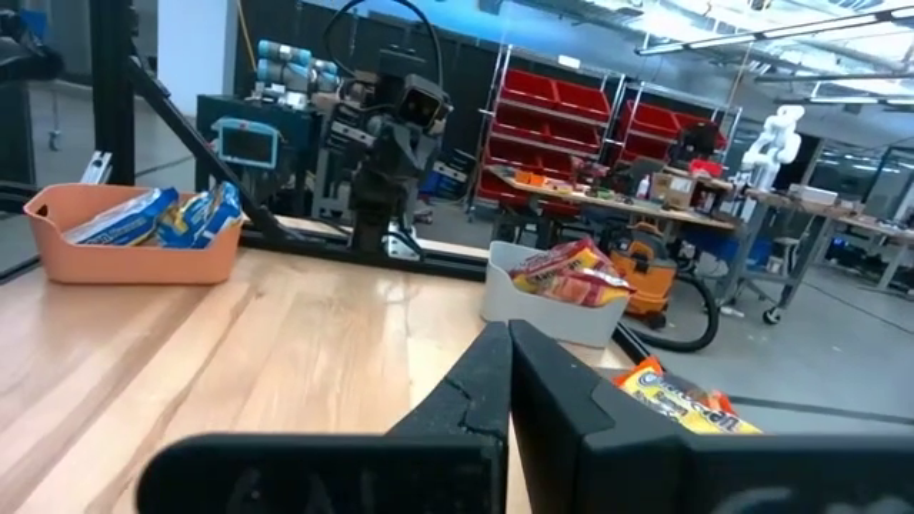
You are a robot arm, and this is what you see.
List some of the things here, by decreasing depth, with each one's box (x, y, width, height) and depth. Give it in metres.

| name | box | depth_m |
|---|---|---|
| red storage bin | [540, 151, 31, 29] | 4.573 |
| red storage bin | [548, 119, 53, 35] | 4.565 |
| red storage bin | [486, 140, 55, 33] | 4.563 |
| red storage bin | [620, 100, 60, 40] | 4.555 |
| red storage bin | [493, 106, 55, 35] | 4.536 |
| red storage bin | [554, 81, 56, 42] | 4.479 |
| red storage bin | [501, 69, 57, 40] | 4.411 |
| cardboard box | [650, 173, 45, 37] | 3.529 |
| wooden workbench | [487, 171, 248, 59] | 3.209 |
| orange vacuum cleaner | [610, 223, 67, 107] | 2.998 |
| red snack bag | [510, 238, 104, 55] | 0.632 |
| white plastic bin | [481, 241, 146, 107] | 0.608 |
| red snack bag | [538, 268, 93, 39] | 0.584 |
| orange plastic bin | [24, 184, 217, 100] | 0.529 |
| blue snack bag | [157, 183, 84, 65] | 0.523 |
| blue snack bag | [63, 188, 116, 58] | 0.500 |
| wooden workbench | [0, 250, 483, 264] | 0.370 |
| yellow snack bag | [616, 360, 145, 74] | 0.370 |

